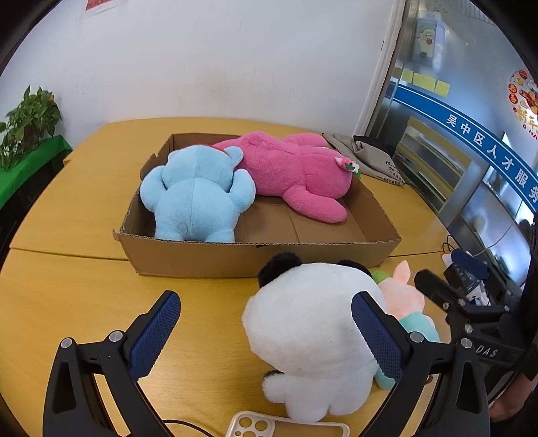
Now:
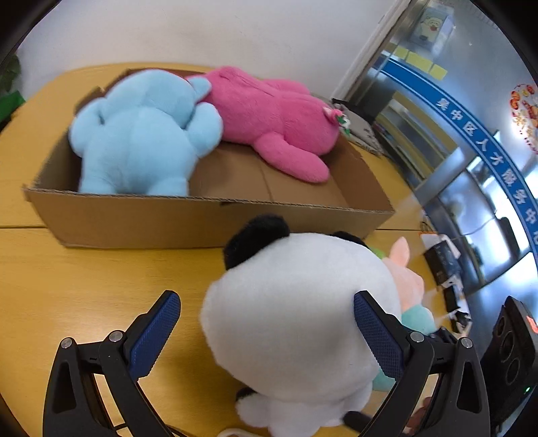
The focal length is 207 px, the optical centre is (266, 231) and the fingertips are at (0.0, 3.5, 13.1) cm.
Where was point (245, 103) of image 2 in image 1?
[271, 164]
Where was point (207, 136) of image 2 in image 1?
[245, 197]
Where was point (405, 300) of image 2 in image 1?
[400, 308]
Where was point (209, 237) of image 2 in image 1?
[249, 270]
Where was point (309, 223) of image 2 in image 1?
[321, 256]
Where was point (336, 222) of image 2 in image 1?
[345, 253]
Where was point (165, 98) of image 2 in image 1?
[211, 170]
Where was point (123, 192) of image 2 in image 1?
[189, 239]
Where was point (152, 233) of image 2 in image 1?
[209, 267]
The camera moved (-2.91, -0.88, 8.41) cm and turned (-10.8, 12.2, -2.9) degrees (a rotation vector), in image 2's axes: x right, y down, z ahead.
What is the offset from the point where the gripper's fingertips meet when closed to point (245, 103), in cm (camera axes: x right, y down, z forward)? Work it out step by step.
In image 1: (271, 164)
Lens distortion: too large to triangulate
Depth ~ 26.7 cm
Right of the camera ~ -3.1 cm
Down from the camera ~ -19.3 cm
Offset = (right, down, depth) - fingertips = (-3.1, -19.3, 26.7) - (0.0, 3.5, 13.1) = (-3.1, -22.8, 13.6) cm
Between the fingers? no
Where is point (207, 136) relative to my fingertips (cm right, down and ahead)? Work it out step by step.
In image 1: (245, 197)
Lens distortion: too large to triangulate
Depth ~ 20.5 cm
Right of the camera ~ -6.4 cm
Down from the camera ~ -10.5 cm
Offset = (right, down, depth) - fingertips = (-6.4, -10.5, 20.5) - (0.0, 3.5, 13.1) = (-6.4, -14.0, 7.4) cm
Between the fingers? no
